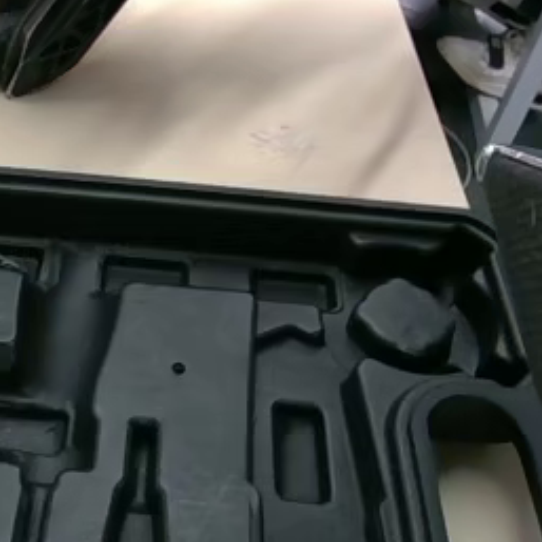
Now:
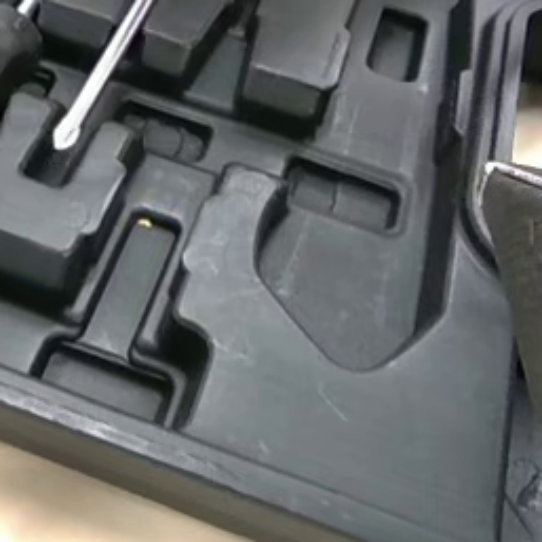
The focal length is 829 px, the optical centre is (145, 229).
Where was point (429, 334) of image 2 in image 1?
out of view
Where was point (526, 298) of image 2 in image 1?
on the gripper
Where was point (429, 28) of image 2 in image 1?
[325, 419]
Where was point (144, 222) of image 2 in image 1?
out of view
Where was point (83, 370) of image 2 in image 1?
out of view
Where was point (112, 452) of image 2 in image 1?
out of view
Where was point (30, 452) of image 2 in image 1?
out of view
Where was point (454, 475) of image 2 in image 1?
out of view
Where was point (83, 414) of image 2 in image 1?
out of view
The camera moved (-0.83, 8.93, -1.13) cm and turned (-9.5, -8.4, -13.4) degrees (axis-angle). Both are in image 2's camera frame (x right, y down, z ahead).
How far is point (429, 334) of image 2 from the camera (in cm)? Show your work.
In image 1: out of view, so can't triangulate
Depth by eye: about 16.6 cm
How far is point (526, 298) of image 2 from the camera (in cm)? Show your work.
In image 1: it moves with the camera, so can't triangulate
Depth by eye: about 9.3 cm
